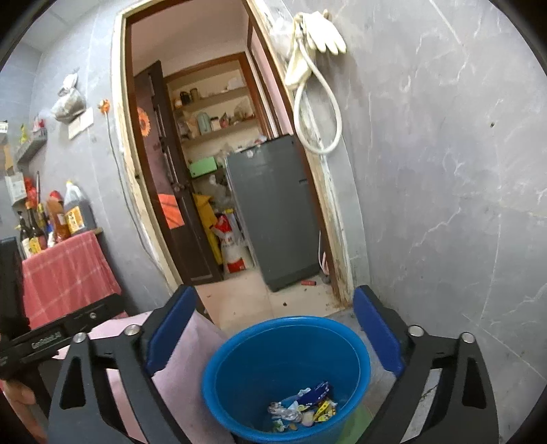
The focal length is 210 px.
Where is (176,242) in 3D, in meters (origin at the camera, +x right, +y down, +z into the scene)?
(-0.754, 0.117, 1.547)

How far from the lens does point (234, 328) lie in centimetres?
104.3

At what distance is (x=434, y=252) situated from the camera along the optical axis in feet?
1.425

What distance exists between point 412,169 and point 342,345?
448 mm

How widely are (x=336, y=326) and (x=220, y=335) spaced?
0.811 feet

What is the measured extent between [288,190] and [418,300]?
858 millimetres

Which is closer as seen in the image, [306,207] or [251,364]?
[251,364]

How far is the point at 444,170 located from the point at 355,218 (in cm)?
49.7

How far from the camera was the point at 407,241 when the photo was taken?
556mm

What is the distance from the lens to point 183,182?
149.8 cm

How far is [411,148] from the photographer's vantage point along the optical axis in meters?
0.415

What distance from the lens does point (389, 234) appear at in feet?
2.119

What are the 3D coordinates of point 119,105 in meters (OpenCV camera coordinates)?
(-0.646, -0.520, 0.600)

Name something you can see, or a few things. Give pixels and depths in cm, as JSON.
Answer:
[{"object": "grey boxy appliance", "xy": [274, 212], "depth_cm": 116.4}, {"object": "round blue plastic bucket", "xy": [239, 352], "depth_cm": 36.3}, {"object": "open wooden doorway", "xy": [137, 191], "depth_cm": 70.0}]

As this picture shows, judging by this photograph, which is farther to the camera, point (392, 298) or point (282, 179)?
point (282, 179)

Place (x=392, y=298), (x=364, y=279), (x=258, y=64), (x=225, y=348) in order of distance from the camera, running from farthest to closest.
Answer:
(x=258, y=64)
(x=364, y=279)
(x=392, y=298)
(x=225, y=348)

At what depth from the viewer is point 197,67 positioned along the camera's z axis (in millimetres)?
1600

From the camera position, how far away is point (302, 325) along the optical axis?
388mm
